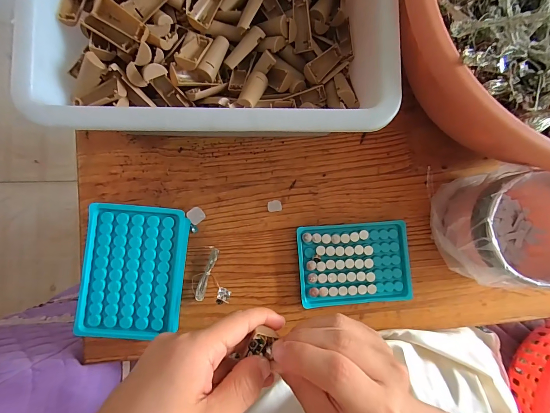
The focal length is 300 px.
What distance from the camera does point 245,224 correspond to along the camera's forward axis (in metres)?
0.36

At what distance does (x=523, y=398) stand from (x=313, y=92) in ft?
1.57

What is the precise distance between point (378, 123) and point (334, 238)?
0.487 ft

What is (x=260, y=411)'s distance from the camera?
0.27 metres

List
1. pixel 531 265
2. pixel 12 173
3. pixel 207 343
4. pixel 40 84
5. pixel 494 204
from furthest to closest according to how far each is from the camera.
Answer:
1. pixel 12 173
2. pixel 531 265
3. pixel 494 204
4. pixel 40 84
5. pixel 207 343

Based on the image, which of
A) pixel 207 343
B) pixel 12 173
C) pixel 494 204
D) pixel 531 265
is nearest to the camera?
pixel 207 343

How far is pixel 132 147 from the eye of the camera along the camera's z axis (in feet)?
1.20

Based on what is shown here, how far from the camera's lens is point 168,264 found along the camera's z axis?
30.7 cm

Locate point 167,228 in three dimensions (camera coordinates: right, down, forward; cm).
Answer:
(-11.2, 2.3, 30.8)

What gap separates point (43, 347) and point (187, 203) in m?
0.24

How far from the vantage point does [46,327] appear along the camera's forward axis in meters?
0.43

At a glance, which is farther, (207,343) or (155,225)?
(155,225)

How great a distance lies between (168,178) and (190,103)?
0.363ft

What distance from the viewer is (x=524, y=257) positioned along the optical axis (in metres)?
0.35

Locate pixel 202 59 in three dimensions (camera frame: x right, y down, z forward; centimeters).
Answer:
(-6.9, -14.0, 28.0)

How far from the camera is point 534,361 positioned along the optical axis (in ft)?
1.32

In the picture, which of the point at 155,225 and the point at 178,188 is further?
the point at 178,188

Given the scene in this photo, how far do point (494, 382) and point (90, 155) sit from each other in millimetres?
539

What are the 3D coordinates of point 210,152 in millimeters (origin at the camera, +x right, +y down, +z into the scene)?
(-81, -68, 370)

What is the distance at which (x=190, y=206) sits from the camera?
14.27 inches

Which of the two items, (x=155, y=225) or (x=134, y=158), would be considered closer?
(x=155, y=225)

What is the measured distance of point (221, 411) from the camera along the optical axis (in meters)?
0.15

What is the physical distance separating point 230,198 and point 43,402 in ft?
0.89
